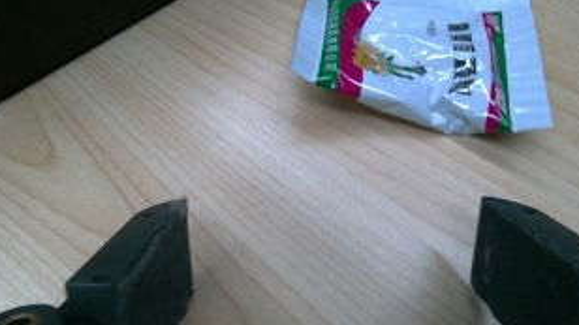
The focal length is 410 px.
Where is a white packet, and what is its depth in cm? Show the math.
Position in the image: (433, 57)
Opposite edges: (296, 52), (542, 66)
Size in the image = √((542 − 296)² + (66 − 52)²) = 246 px
Real size ≈ 8.1 cm
Distance = focal length × real size / size in the image = 410 × 8.1 / 246 = 13.5 cm
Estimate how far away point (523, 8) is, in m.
0.150
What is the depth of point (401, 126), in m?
0.132
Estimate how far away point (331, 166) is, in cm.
12.4
